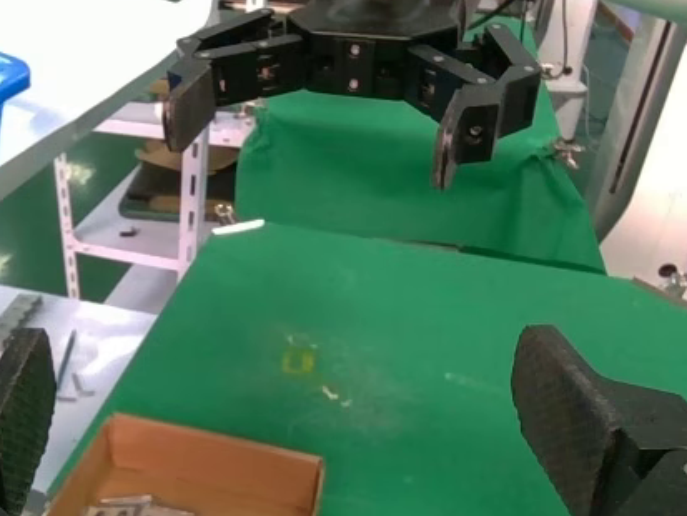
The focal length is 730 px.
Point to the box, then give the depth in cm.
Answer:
(257, 478), 56.4 cm

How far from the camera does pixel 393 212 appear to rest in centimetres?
147.0

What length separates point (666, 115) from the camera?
1.826 metres

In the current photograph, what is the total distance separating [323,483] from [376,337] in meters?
0.225

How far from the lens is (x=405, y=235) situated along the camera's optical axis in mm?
1481

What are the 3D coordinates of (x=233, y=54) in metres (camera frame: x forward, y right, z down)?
(0.310, -0.048, -0.087)

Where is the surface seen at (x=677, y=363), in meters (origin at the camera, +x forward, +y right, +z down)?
(0.822, 0.349, 0.114)

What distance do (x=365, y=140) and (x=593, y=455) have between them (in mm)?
1316

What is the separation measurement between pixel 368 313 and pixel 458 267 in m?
0.172

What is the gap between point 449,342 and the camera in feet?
2.636

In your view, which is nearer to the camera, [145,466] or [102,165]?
[145,466]

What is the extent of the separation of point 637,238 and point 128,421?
168.0cm

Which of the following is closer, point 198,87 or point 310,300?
point 198,87

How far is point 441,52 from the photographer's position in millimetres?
319

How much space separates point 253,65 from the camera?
319 millimetres

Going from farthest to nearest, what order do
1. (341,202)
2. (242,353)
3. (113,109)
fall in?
1. (341,202)
2. (242,353)
3. (113,109)

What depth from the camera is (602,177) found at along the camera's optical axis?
6.634ft

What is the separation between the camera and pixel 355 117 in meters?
1.433
